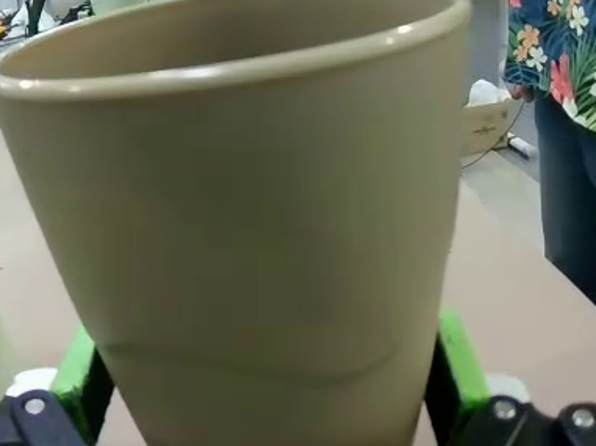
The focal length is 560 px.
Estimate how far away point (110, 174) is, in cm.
6.4
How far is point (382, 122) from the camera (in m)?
0.06
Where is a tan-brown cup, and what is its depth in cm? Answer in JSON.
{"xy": [238, 160], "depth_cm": 6.0}
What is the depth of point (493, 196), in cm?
199.9
